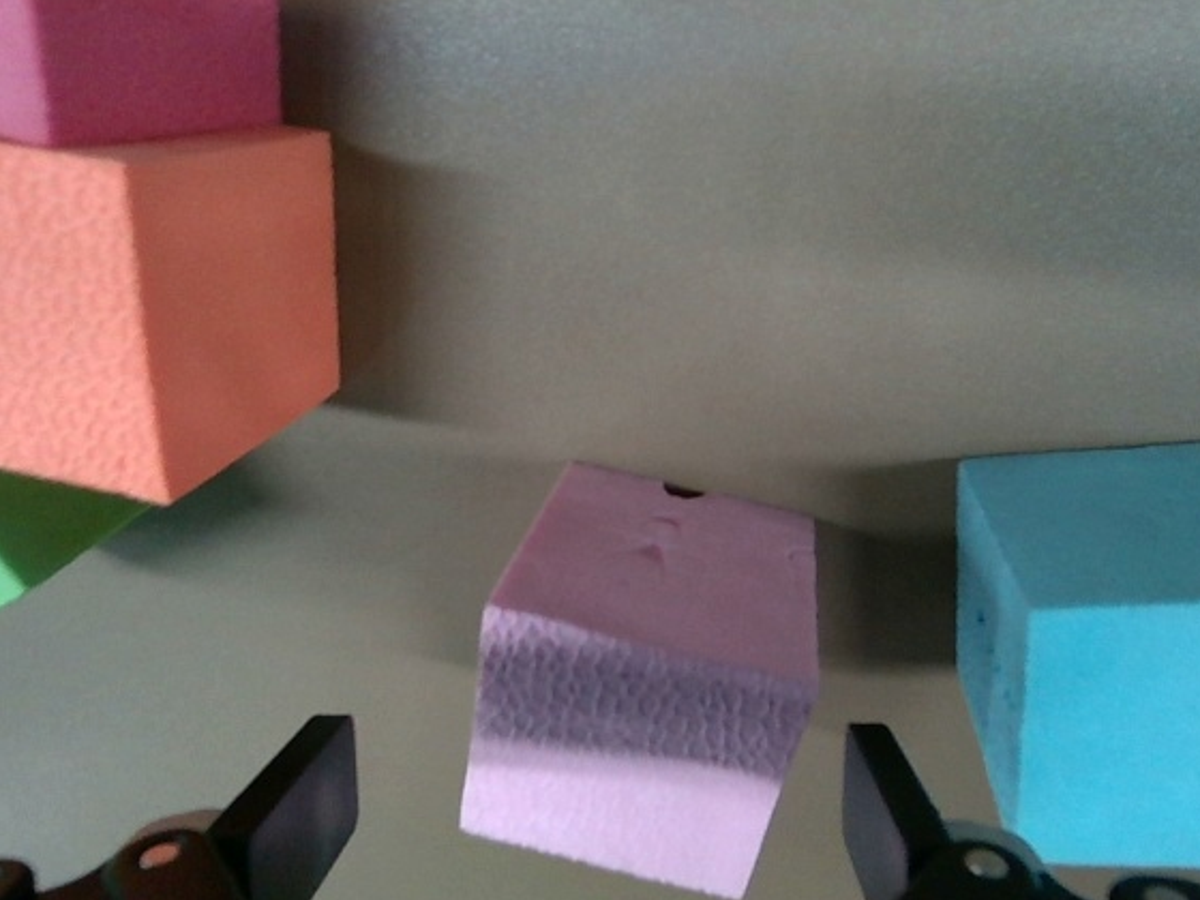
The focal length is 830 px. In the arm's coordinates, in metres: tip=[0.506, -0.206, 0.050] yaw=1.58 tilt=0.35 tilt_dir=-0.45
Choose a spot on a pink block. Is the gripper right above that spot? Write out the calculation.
Pink block: at (650, 628)
Going straight down, the gripper lands at: (601, 764)
Offset right in the image ≈ 0.010 m
Offset up in the image ≈ 0.033 m
Image right, in the arm's axes = (cos(yaw), sin(yaw)) = (cos(1.58), sin(1.58)) = (-0.009, 1.000)
Image up, in the arm's axes = (-sin(yaw), cos(yaw)) = (-1.000, -0.009)
Move = offset right * image right + offset up * image up = 0.010 * (-0.009, 1.000) + 0.033 * (-1.000, -0.009) = (-0.033, 0.010) m
Goal = tip + move = (0.506, -0.206) + (-0.033, 0.010) = (0.473, -0.196) m
Length of the move = sqrt((-0.033)^2 + 0.010^2) = 0.034 m
Lined up (within 0.02 m)? 0.034 >= 0.02, so no
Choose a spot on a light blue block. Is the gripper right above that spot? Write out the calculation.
Light blue block: at (1145, 590)
Going straight down, the gripper lands at: (601, 764)
Offset right in the image ≈ 0.092 m
Offset up in the image ≈ 0.045 m
Image right, in the arm's axes = (cos(yaw), sin(yaw)) = (cos(1.58), sin(1.58)) = (-0.009, 1.000)
Image up, in the arm's axes = (-sin(yaw), cos(yaw)) = (-1.000, -0.009)
Move = offset right * image right + offset up * image up = 0.092 * (-0.009, 1.000) + 0.045 * (-1.000, -0.009) = (-0.046, 0.092) m
Goal = tip + move = (0.506, -0.206) + (-0.046, 0.092) = (0.460, -0.114) m
Length of the move = sqrt((-0.046)^2 + 0.092^2) = 0.103 m
Lined up (within 0.02 m)? 0.103 >= 0.02, so no
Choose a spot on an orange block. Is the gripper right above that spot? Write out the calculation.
Orange block: at (148, 292)
Going straight down, the gripper lands at: (601, 764)
Offset right in the image ≈ -0.069 m
Offset up in the image ≈ 0.095 m
Image right, in the arm's axes = (cos(yaw), sin(yaw)) = (cos(1.58), sin(1.58)) = (-0.009, 1.000)
Image up, in the arm's axes = (-sin(yaw), cos(yaw)) = (-1.000, -0.009)
Move = offset right * image right + offset up * image up = -0.069 * (-0.009, 1.000) + 0.095 * (-1.000, -0.009) = (-0.094, -0.070) m
Goal = tip + move = (0.506, -0.206) + (-0.094, -0.070) = (0.412, -0.276) m
Length of the move = sqrt((-0.094)^2 + (-0.070)^2) = 0.117 m
Lined up (within 0.02 m)? 0.117 >= 0.02, so no
